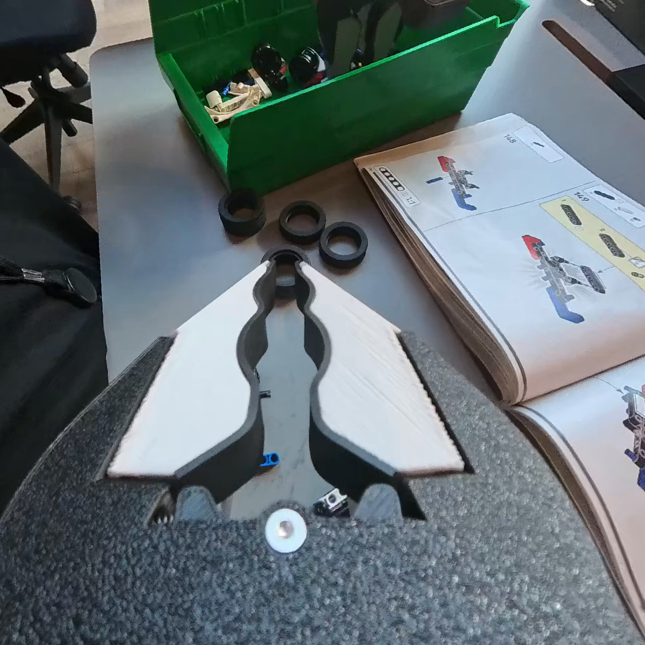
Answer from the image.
Taking depth into account, point (51, 49) and point (595, 347) are 127.3cm apart.
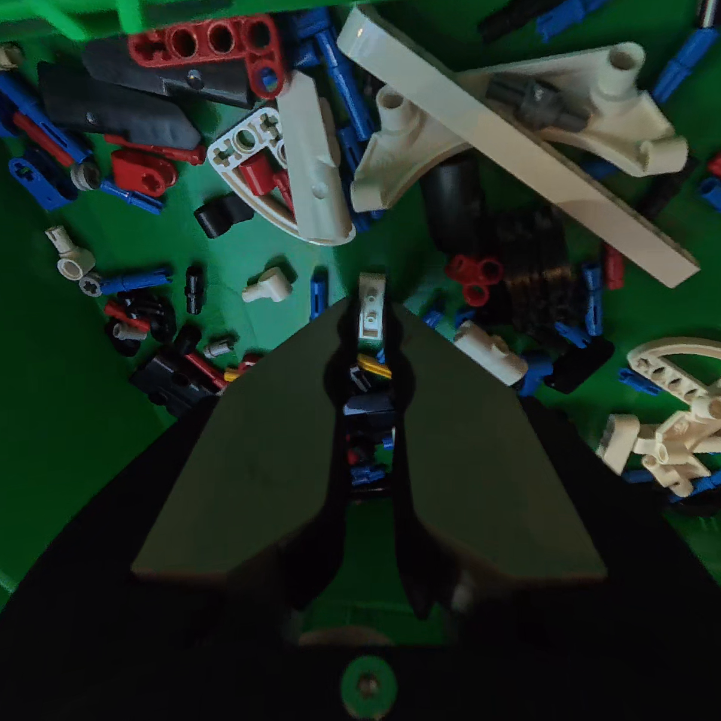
Taking depth into account, point (266, 672) and point (677, 391) are 15.7cm apart.
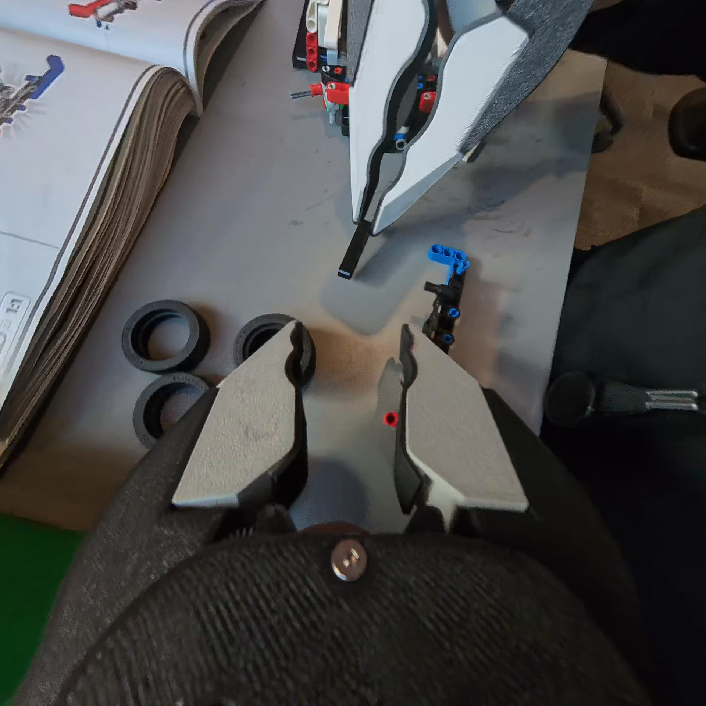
Taking depth into account, point (375, 139) and point (275, 494) are 16.6cm apart.
